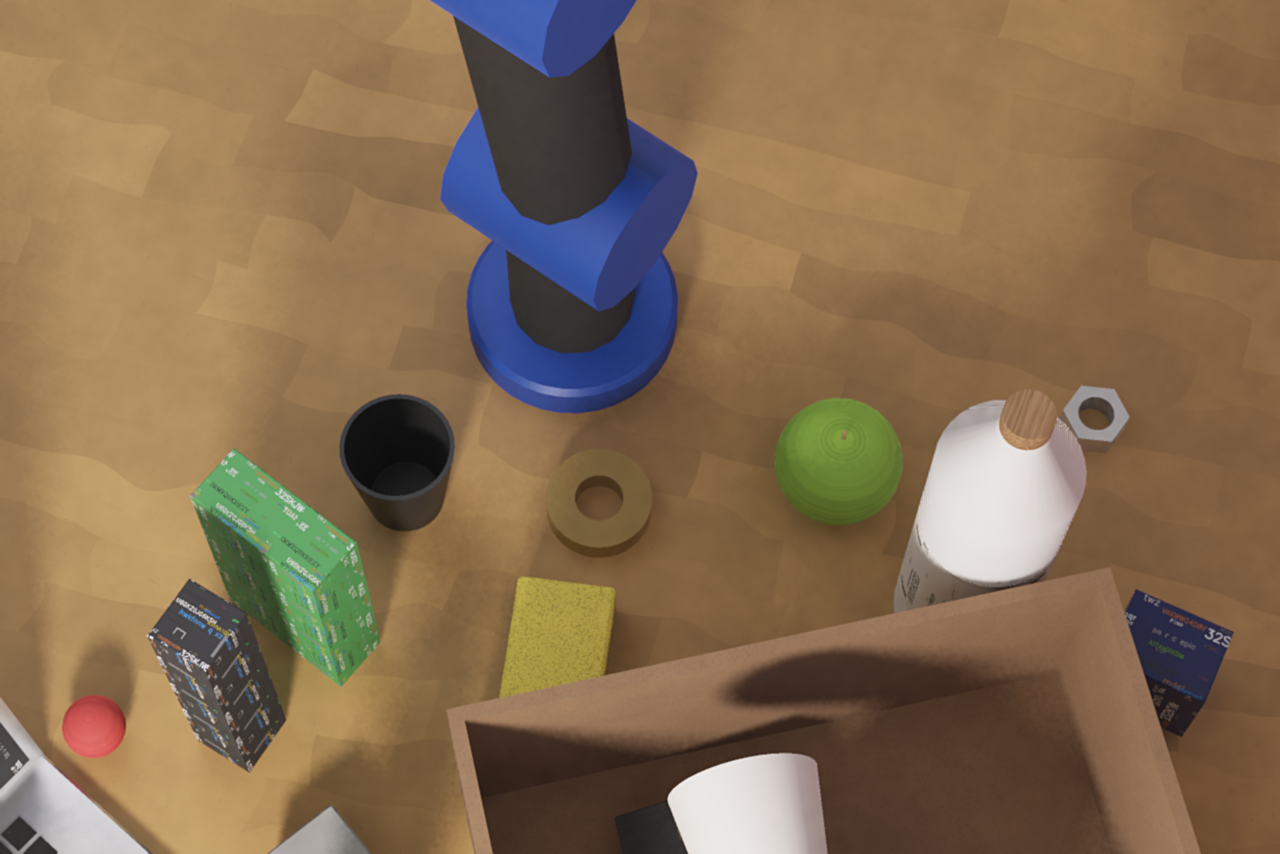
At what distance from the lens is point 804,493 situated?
1.719 m

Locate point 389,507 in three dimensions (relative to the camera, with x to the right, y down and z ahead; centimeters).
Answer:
(-16.0, 5.1, 170.3)

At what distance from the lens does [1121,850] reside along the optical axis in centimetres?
165.3

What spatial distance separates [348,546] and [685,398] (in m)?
0.327

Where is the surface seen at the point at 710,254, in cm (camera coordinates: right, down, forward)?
(4.9, -12.0, 184.9)

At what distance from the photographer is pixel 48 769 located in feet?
5.529

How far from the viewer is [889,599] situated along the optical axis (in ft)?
5.741

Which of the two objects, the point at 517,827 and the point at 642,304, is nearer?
the point at 517,827

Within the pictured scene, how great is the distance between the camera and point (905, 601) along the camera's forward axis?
1700mm

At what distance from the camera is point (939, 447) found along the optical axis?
153.7 centimetres

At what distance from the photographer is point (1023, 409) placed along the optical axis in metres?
1.465

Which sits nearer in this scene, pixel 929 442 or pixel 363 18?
pixel 929 442

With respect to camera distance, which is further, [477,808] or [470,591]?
[470,591]

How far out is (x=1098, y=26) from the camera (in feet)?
6.319

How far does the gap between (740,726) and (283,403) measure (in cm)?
38.6

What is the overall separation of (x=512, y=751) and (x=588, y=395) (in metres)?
0.272

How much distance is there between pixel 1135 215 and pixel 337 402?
0.570 metres
